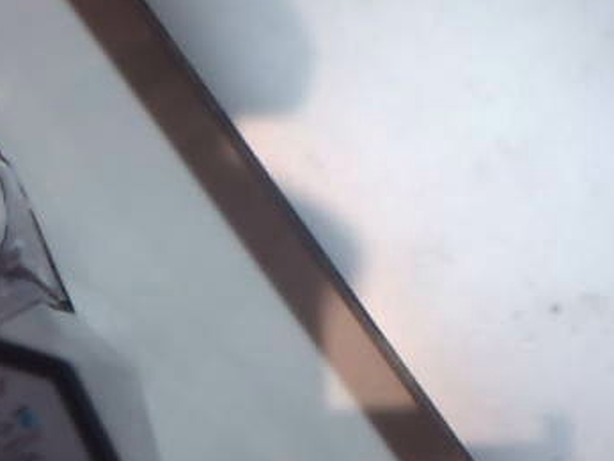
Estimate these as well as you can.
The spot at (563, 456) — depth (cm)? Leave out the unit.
17.9
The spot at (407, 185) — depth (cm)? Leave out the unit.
17.3
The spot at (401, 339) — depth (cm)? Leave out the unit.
17.3
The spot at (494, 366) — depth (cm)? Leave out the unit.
17.6
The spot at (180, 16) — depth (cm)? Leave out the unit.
16.4
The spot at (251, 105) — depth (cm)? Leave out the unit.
16.7
